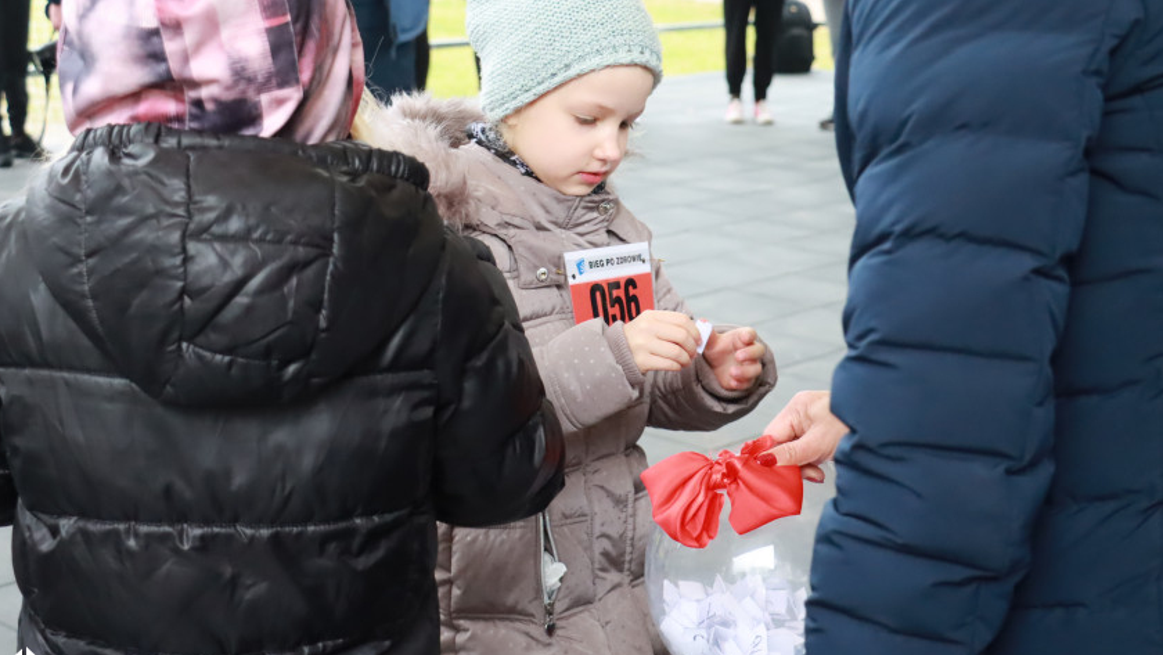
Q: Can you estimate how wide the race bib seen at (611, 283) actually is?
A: Around 12 cm, I'd say.
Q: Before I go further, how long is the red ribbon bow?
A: Looks like 19 cm.
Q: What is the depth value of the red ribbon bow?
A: I'd estimate 305 cm.
